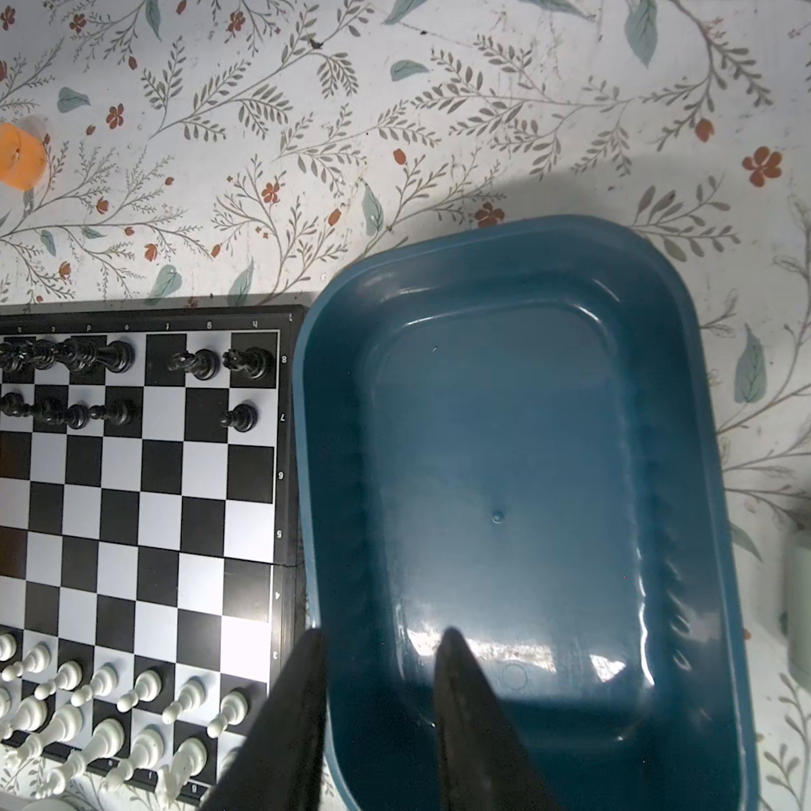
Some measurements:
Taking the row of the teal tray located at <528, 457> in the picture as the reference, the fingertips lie below it.
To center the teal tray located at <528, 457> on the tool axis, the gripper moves 7.9 centimetres right and 4.8 centimetres down.
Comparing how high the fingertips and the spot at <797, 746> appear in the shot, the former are higher.
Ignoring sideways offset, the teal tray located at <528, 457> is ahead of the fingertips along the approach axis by 13.7 centimetres.
